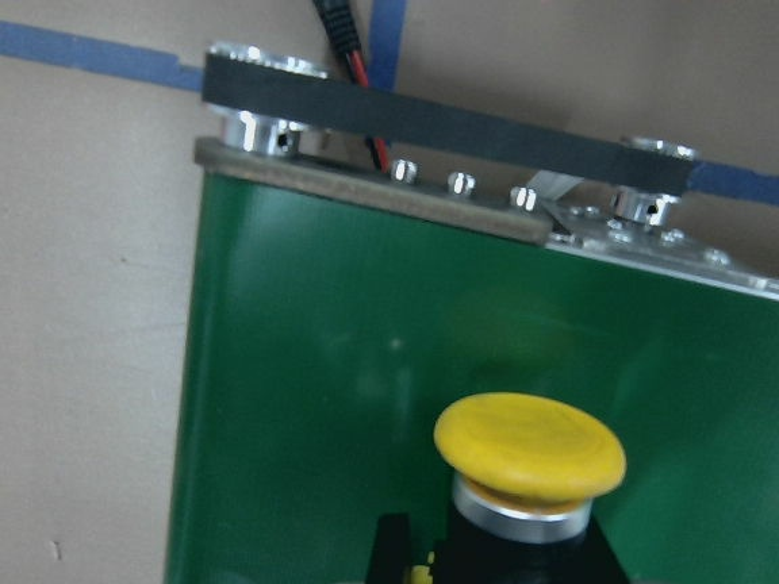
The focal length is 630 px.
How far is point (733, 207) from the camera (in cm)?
20.9
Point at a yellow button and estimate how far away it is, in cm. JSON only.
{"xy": [536, 453], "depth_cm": 12.6}
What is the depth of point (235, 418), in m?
0.156
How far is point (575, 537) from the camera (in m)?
0.131
